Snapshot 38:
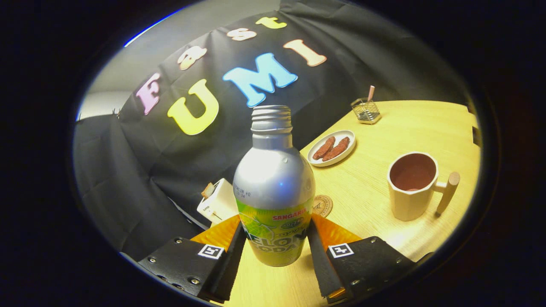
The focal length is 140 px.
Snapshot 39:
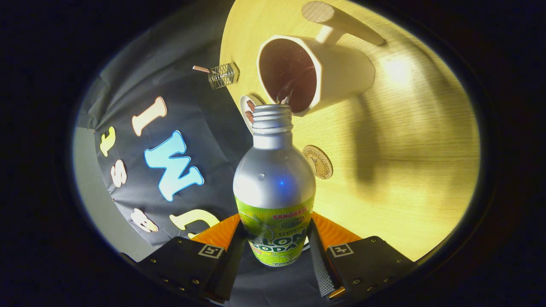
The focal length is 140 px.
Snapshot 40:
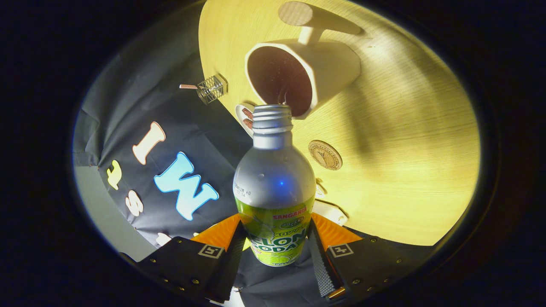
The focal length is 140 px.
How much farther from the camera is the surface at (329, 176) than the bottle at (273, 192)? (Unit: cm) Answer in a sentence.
Along the optical axis, the surface at (329, 176) is offset behind the bottle at (273, 192) by 33.1 centimetres.
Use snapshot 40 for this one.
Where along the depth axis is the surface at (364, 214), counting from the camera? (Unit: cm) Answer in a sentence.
The photo places the surface at (364, 214) at a depth of 37.9 centimetres.
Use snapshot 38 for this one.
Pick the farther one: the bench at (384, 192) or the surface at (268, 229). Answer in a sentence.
Comparing how far the bench at (384, 192) and the surface at (268, 229) are from the camera, the farther is the bench at (384, 192).
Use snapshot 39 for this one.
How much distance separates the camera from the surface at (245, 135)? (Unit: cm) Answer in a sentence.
In camera coordinates, the surface at (245, 135) has a depth of 72.3 centimetres.
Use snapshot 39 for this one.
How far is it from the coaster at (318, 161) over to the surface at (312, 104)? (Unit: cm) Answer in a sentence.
The coaster at (318, 161) and the surface at (312, 104) are 25.6 centimetres apart.
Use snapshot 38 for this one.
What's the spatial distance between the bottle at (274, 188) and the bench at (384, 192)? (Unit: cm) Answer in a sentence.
The straight-line distance between the bottle at (274, 188) and the bench at (384, 192) is 27.6 centimetres.
